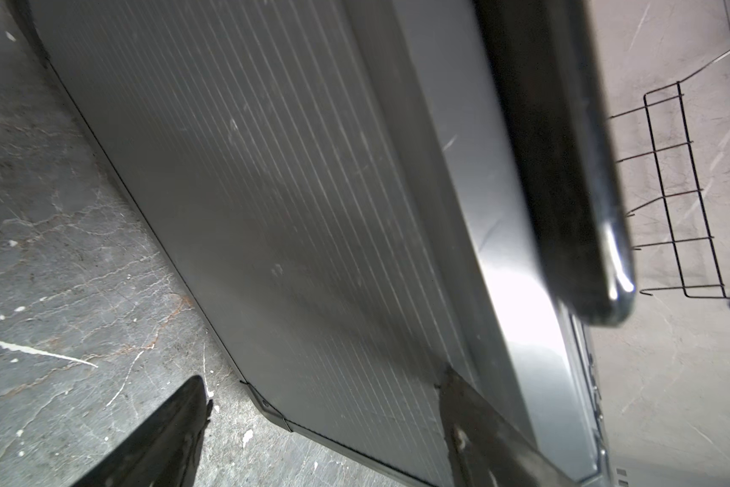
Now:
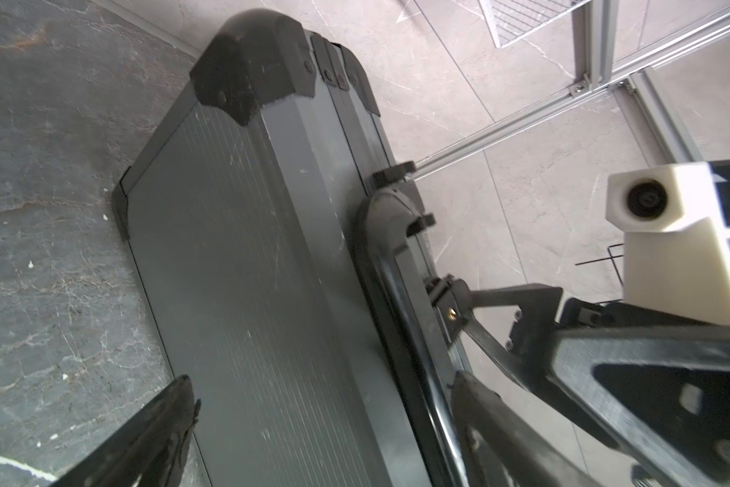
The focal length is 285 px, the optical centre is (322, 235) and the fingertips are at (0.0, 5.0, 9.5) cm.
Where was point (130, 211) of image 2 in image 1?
[33, 13]
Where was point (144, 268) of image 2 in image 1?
[90, 114]
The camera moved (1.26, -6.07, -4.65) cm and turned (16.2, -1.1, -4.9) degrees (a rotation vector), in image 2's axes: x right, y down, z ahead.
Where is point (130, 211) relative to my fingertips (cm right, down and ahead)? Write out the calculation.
In image 1: (33, 13)
Lens distortion: small
With the camera's turn undone = (33, 13) rotated by (-16.2, 1.1, 4.9) degrees = (101, 106)
Shift in y = 106 − 211 = -105 px
Pixels from centre = 106 − 235 = -129 px
Depth = (focal length × move down − pixels from centre × move ahead) ÷ shift = (285 × (-6.07) − (-129) × (-4.65)) ÷ (-105) = (-1729.95 − 599.85) ÷ (-105) = -2329.8 ÷ (-105) = 22.2 cm
Right of the camera ≈ -15.1 cm
Down from the camera ≈ -1.7 cm
From the fingertips = (right, down, depth) − fingertips = (-15.1, -1.7, 22.2) − (0.0, 5.0, 9.5) = (-15.1, -6.7, 12.7) cm
Would closing now pinch that exact spot? no
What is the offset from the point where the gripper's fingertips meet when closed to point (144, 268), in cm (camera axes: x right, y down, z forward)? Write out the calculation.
In image 1: (90, 114)
Lens distortion: small
With the camera's turn undone = (90, 114) rotated by (-16.2, 1.1, 4.9) degrees = (124, 185)
Shift in y = 185 − 268 = -83 px
Pixels from centre = 185 − 235 = -50 px
Depth = (focal length × move down − pixels from centre × move ahead) ÷ shift = (285 × (-6.07) − (-50) × (-4.65)) ÷ (-83) = (-1729.95 − 232.5) ÷ (-83) = -1962.45 ÷ (-83) = 23.6 cm
Right of the camera = (x − centre x) × depth ÷ focal length = (144 − 322) × 23.6 ÷ 285 = -14.7 cm
Down from the camera = (y − centre y) × depth ÷ focal length = (268 − 235) × 23.6 ÷ 285 = 2.7 cm
From the fingertips = (right, down, depth) − fingertips = (-14.7, 2.7, 23.6) − (0.0, 5.0, 9.5) = (-14.7, -2.3, 14.1) cm
Would closing now pinch that exact spot? no
